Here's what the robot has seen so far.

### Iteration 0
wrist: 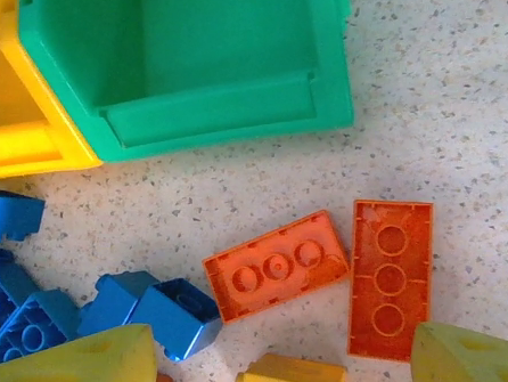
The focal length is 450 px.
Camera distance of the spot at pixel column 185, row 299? 21.3 centimetres.
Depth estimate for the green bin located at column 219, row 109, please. 18.9 centimetres.
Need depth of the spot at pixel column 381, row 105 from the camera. 20.7 centimetres.

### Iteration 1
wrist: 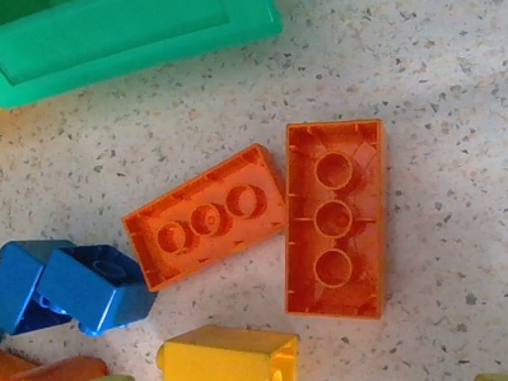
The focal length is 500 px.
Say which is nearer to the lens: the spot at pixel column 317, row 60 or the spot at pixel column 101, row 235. The spot at pixel column 317, row 60.
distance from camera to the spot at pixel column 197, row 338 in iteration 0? 19.3 centimetres.
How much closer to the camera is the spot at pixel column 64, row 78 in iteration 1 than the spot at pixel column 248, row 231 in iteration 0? 3.0 centimetres.
